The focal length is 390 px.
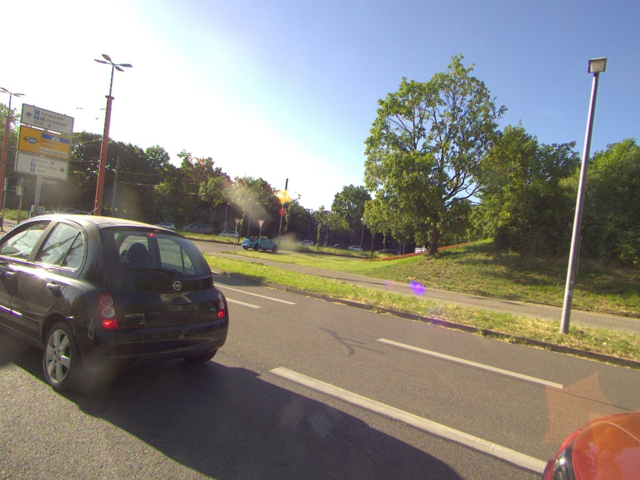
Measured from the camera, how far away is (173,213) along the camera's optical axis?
2864 inches

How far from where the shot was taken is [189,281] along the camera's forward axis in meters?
4.08

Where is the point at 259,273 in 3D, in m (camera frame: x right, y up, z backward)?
(-2.39, -1.27, -15.71)

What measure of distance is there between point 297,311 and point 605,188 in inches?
685

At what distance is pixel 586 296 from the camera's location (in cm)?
1513

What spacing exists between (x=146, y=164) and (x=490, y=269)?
203ft

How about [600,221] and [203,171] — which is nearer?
[600,221]

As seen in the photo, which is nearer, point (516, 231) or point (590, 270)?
point (590, 270)

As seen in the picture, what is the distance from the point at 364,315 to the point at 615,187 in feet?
52.0

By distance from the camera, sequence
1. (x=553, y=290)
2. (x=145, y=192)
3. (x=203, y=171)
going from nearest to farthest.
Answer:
(x=553, y=290)
(x=145, y=192)
(x=203, y=171)

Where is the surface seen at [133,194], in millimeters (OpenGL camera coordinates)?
(-31505, 7338, -68208)

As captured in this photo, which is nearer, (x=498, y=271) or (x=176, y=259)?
(x=176, y=259)

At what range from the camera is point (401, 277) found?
2092cm

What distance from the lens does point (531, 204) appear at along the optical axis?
66.5 feet

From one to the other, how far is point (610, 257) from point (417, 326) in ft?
44.2

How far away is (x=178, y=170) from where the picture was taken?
7525 cm

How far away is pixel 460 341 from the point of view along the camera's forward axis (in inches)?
319

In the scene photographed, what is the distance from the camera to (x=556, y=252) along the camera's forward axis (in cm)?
1960

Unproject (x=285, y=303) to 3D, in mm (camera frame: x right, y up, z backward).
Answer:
(-878, -1566, -10017)

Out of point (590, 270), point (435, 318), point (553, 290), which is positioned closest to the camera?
point (435, 318)

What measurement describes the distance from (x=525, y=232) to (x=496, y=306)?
351 inches

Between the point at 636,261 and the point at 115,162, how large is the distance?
66290mm

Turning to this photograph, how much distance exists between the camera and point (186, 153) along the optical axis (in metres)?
76.7
